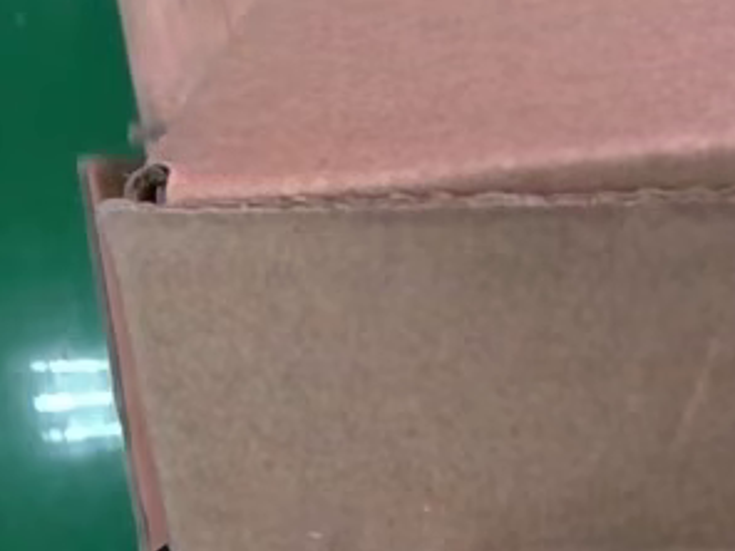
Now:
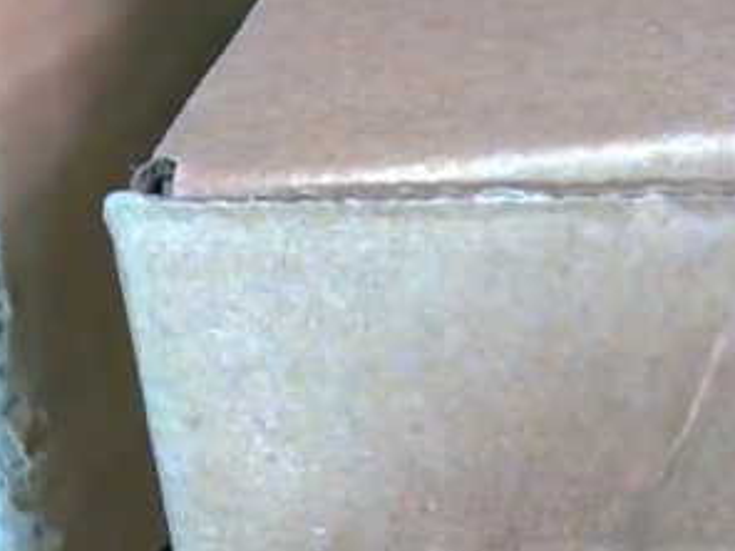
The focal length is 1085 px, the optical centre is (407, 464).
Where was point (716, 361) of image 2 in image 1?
moved
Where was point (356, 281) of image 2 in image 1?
moved
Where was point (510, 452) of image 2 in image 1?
moved
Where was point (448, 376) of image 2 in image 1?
moved
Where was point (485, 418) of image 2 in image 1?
moved
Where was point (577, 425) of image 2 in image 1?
moved
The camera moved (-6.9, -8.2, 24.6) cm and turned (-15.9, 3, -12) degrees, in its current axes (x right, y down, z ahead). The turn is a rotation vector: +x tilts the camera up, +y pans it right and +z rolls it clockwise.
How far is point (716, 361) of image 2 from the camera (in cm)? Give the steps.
In image 1: it moved, so can't triangulate
Estimated depth ≈ 7.7 cm
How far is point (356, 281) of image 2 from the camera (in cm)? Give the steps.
In image 1: it moved, so can't triangulate
Estimated depth ≈ 7.4 cm
